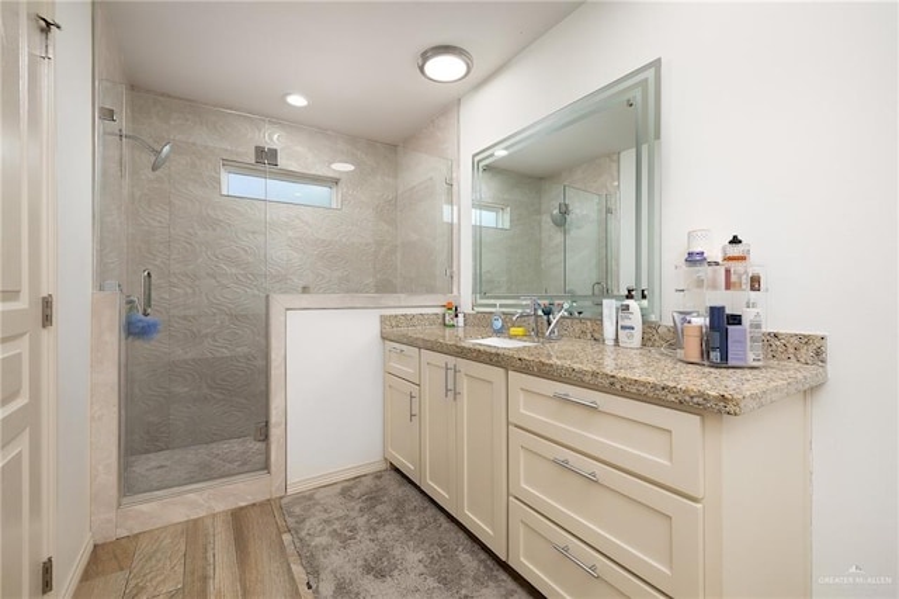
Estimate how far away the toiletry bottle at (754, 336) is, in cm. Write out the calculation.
Edges: (750, 300), (756, 365)
Real size ≈ 19.0 cm
Size in pixels = sqrt((756 - 750)^2 + (365 - 300)^2) = 65 px
Focal length ≈ 390 px
Distance from the camera = focal length * real size / size in pixels = 390 * 19.0 / 65 = 114.0 cm
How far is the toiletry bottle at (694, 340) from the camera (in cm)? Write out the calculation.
Edges: (692, 323), (692, 362)
Real size ≈ 12.2 cm
Size in pixels = 362 - 323 = 39 px
Distance from the camera = focal length * real size / size in pixels = 390 * 12.2 / 39 = 122.0 cm
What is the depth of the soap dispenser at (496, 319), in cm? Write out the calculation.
Edges: (495, 304), (500, 335)
Real size ≈ 17.9 cm
Size in pixels = sqrt((500 - 495)^2 + (335 - 304)^2) = 31 px
Distance from the camera = focal length * real size / size in pixels = 390 * 17.9 / 31 = 225.2 cm
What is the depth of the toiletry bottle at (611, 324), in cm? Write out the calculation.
Edges: (610, 298), (609, 344)
Real size ≈ 19.8 cm
Size in pixels = sqrt((610 - 609)^2 + (344 - 298)^2) = 46 px
Distance from the camera = focal length * real size / size in pixels = 390 * 19.8 / 46 = 167.9 cm
